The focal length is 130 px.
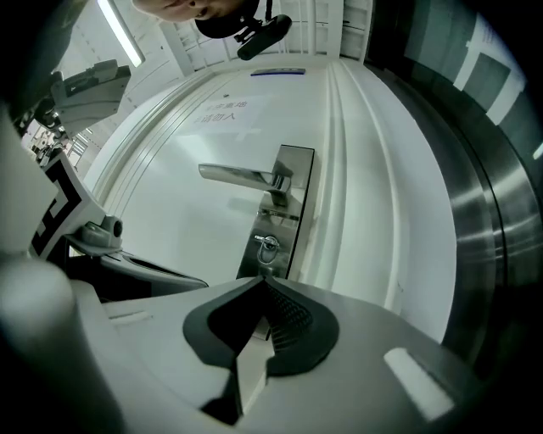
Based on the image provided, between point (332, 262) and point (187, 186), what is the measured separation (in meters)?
0.303

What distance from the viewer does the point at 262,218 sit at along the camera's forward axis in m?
0.189

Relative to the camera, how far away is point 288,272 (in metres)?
0.158

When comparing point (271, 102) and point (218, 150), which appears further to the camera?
point (271, 102)

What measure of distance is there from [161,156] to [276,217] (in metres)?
0.427

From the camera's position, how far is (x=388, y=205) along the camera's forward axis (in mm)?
128

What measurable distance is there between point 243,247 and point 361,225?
6.47 inches

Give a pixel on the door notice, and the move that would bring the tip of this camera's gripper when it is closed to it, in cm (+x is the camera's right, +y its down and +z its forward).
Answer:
(222, 112), offset (-15.0, -39.2, 23.6)

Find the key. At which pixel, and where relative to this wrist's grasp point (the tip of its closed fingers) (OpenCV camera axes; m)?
(268, 243), offset (0.005, -0.013, 0.068)

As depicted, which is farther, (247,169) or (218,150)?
(218,150)

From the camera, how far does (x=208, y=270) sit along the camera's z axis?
0.600 feet

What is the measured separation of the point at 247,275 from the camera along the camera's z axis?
0.162 meters

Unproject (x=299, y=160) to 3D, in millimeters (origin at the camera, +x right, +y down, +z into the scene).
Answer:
(53, -99, 222)

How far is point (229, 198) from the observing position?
22.3 centimetres

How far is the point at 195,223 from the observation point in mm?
215

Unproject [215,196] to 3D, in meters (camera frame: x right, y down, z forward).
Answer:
(-0.102, -0.035, 0.229)

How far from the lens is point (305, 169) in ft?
0.694

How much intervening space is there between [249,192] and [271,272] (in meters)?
0.136

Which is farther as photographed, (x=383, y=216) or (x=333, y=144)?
(x=333, y=144)
